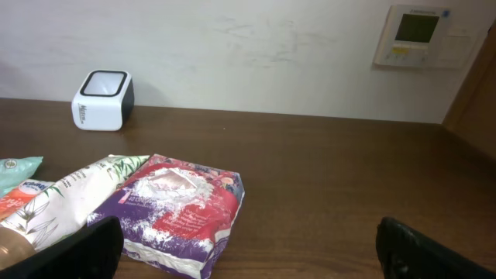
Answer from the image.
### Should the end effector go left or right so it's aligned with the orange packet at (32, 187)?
left

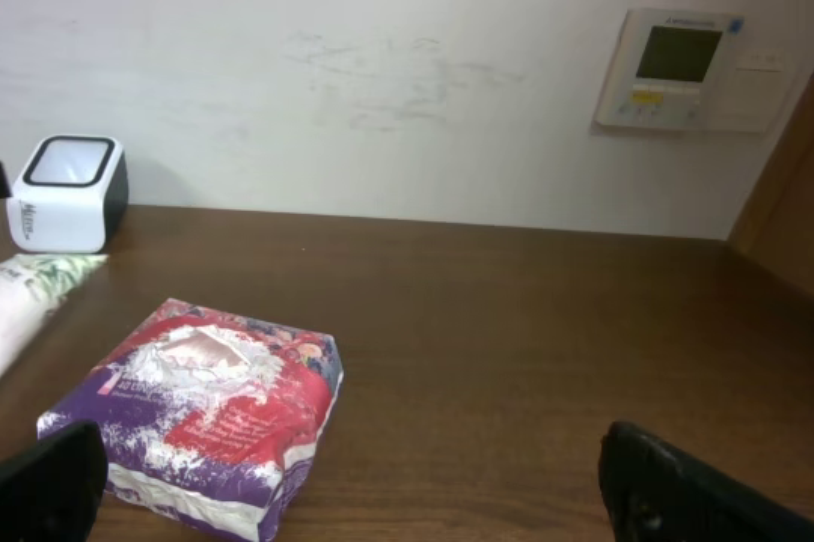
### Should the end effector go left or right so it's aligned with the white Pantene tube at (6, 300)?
left

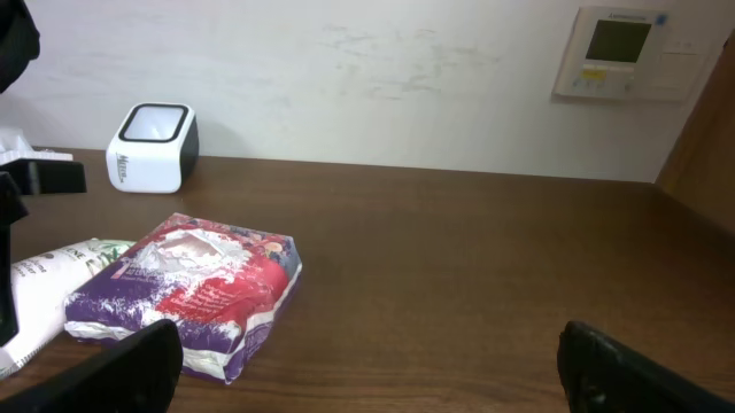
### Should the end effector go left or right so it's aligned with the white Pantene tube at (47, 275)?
left

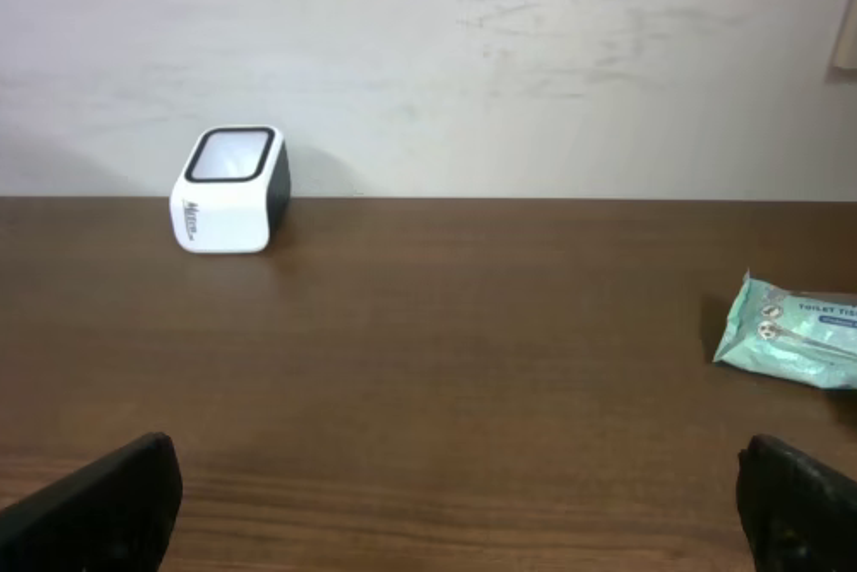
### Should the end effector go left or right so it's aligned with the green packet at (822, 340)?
right

